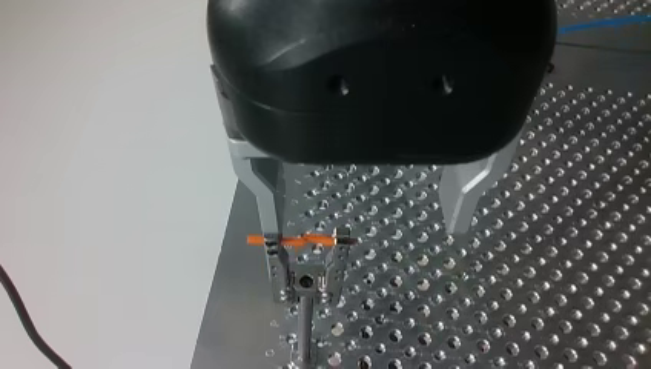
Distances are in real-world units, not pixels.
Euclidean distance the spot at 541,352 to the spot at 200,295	24 centimetres
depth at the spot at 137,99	44 centimetres
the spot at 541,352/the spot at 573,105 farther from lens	the spot at 573,105
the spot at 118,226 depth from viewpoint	36 centimetres
